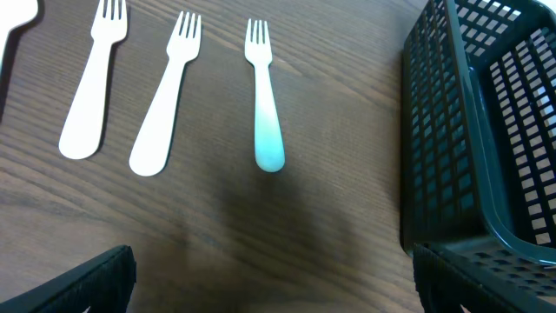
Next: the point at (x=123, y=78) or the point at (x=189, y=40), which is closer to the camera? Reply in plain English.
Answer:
The point at (x=123, y=78) is nearer.
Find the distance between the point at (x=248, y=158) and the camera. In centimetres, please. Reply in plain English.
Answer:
It's about 21.3 cm away.
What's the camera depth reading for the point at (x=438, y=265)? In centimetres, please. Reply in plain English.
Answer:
I'd estimate 8.1 cm.
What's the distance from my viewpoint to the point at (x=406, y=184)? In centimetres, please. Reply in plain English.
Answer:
Somewhere near 22.6 cm.
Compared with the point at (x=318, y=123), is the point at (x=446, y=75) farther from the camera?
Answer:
no
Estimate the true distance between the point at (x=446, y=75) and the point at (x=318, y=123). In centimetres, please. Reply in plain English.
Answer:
It's about 10.3 cm.
